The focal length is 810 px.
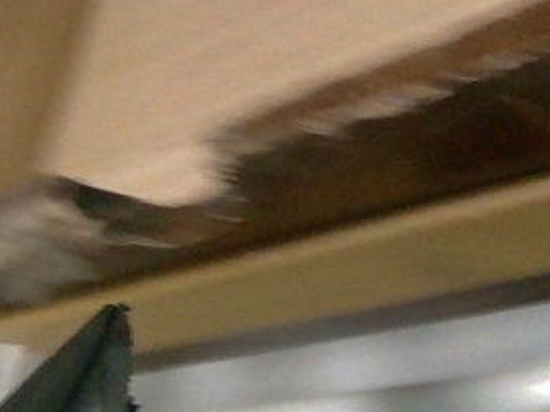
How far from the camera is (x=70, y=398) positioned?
8.4cm

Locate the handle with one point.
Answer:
(479, 402)

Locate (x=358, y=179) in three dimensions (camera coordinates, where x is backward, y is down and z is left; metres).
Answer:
(-0.126, -0.004, -0.013)

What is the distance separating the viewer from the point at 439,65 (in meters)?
0.105

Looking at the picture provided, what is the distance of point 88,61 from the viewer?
0.363 metres

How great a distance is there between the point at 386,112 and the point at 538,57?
0.022 meters

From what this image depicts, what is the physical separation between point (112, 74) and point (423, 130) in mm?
255

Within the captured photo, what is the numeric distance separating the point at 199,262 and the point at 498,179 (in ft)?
0.195

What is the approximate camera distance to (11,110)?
12.97 inches

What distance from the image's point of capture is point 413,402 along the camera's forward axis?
13.5cm

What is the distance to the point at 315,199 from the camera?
0.133 m

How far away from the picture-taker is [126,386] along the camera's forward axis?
103 mm

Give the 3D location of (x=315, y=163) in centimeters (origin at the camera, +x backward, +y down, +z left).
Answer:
(-12.4, -0.7, -0.6)

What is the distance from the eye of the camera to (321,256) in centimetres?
14.2

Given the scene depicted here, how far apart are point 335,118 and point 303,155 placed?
0.010 meters
